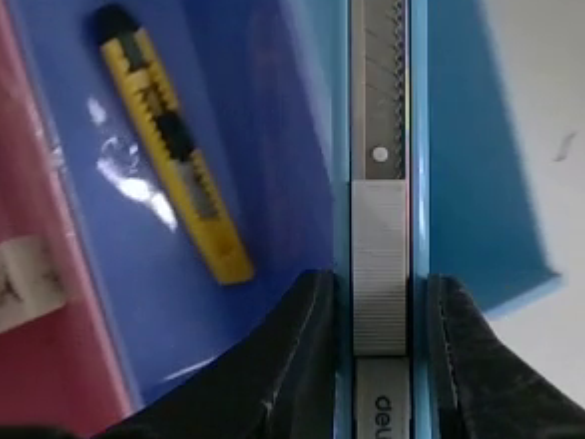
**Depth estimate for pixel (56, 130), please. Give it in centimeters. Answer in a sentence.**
Pixel (56, 130) lies at roughly 26.1 centimeters from the camera.

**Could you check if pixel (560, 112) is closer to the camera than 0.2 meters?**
No.

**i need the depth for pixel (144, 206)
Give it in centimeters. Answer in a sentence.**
Pixel (144, 206) sits 27.2 centimeters from the camera.

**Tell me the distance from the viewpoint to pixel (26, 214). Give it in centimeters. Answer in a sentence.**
The depth of pixel (26, 214) is 22.4 centimeters.

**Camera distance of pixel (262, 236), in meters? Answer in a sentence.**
The distance between the lens and pixel (262, 236) is 0.280 meters.

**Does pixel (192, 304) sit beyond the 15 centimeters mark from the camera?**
Yes.

